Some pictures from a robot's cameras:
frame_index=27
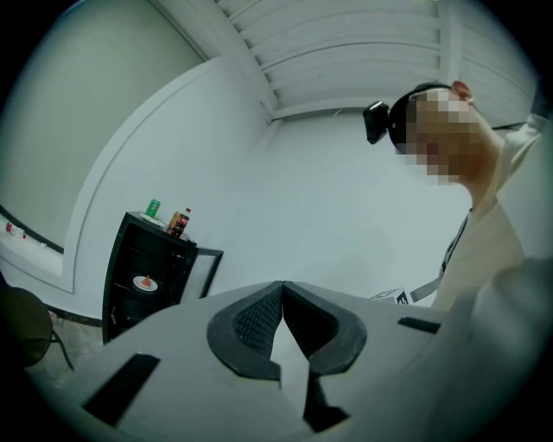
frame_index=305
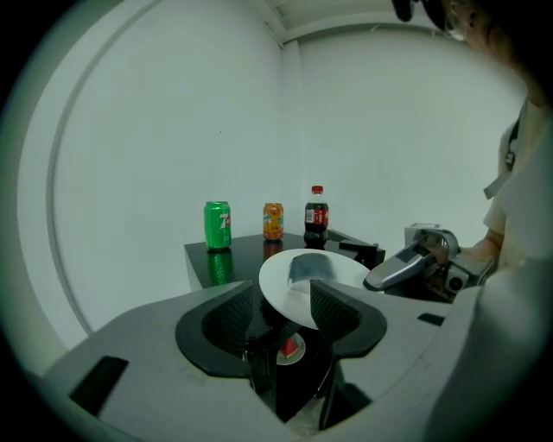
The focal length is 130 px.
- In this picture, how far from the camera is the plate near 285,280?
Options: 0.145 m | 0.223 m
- 0.145 m
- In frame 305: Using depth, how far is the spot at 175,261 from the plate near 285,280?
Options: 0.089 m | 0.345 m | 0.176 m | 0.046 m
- 0.345 m
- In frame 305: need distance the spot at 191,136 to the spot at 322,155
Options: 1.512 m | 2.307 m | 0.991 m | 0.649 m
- 0.649 m
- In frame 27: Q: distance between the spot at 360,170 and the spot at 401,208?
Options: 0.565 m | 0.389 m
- 0.389 m
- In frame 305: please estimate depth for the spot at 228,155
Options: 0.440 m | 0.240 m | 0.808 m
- 0.440 m
